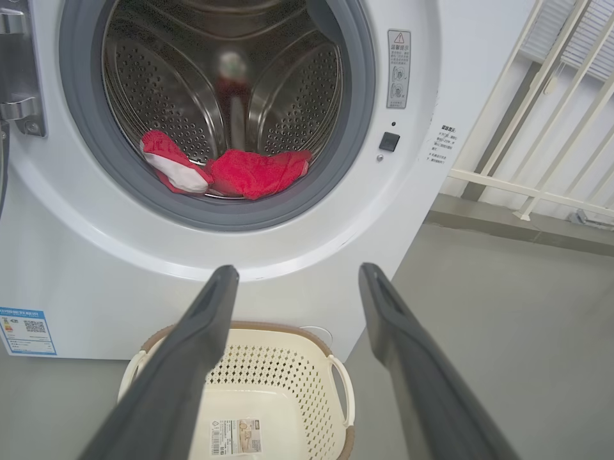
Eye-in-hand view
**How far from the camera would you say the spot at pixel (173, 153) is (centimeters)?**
41.5 centimeters

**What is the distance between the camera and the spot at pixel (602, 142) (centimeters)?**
144.6 centimeters

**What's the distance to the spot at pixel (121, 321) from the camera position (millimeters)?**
473 millimeters

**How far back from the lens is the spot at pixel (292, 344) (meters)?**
0.534 meters

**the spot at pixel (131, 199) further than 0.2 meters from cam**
yes

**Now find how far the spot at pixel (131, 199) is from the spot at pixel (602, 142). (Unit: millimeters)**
1951 millimeters

